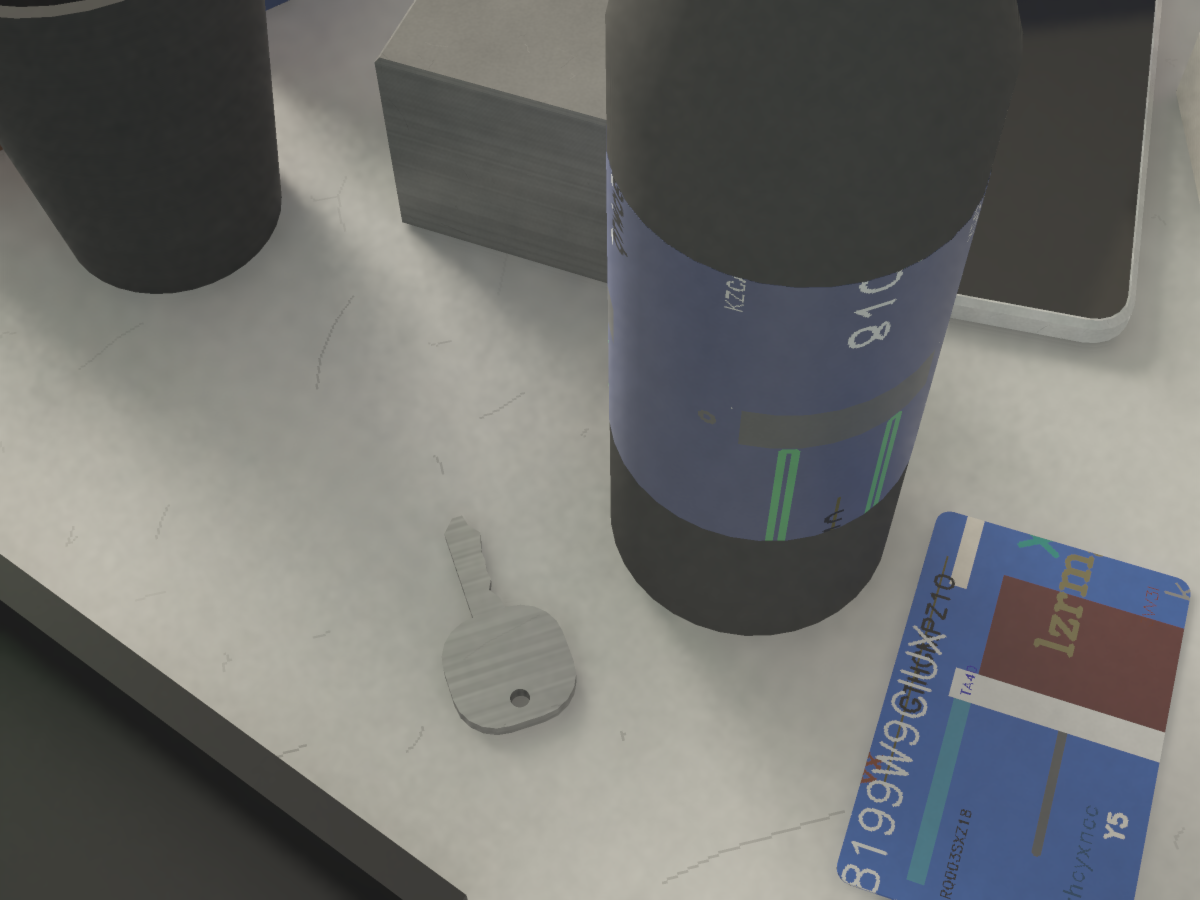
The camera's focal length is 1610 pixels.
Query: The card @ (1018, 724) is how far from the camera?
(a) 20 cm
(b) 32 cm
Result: b
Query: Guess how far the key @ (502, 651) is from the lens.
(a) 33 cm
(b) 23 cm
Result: a
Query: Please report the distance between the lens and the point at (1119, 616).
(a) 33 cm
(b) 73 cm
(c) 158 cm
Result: a
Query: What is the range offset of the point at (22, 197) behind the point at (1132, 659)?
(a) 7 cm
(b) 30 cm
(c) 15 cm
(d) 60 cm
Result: a
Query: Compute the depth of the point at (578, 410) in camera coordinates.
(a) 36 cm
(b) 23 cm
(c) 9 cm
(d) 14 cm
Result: a
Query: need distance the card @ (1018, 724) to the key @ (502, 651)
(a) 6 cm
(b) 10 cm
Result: b
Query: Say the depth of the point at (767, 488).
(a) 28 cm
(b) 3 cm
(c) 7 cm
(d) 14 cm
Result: a
